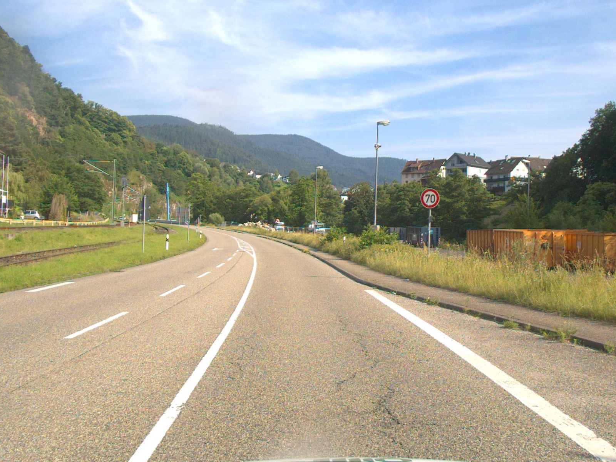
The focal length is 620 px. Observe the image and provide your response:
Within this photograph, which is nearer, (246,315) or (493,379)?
(493,379)

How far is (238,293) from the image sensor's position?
16583mm

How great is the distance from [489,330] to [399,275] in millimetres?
10249

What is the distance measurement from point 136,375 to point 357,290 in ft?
35.4

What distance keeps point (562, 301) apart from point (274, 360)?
21.3ft

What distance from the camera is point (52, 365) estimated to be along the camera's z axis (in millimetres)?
7595

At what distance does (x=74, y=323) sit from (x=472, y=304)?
771cm

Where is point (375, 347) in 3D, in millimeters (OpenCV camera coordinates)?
(963, 1567, 8802)

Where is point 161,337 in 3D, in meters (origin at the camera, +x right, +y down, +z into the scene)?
(-2.24, 1.55, 9.62)

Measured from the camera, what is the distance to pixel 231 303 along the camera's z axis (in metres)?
14.3

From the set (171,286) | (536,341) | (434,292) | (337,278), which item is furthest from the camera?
(337,278)

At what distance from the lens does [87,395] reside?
20.2 ft

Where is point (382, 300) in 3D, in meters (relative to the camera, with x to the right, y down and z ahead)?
(1.77, 1.57, 14.63)

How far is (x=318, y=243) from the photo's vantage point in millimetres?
49910

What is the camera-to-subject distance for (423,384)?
652cm

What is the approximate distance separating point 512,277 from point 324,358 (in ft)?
24.8

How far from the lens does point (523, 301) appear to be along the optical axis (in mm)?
12529

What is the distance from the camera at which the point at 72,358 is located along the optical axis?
797 cm

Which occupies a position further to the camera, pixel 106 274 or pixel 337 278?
pixel 106 274

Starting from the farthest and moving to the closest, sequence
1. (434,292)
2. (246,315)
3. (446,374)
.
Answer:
(434,292)
(246,315)
(446,374)

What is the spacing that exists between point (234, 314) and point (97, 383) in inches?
227

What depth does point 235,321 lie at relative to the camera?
1135 centimetres

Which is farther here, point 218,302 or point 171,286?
point 171,286
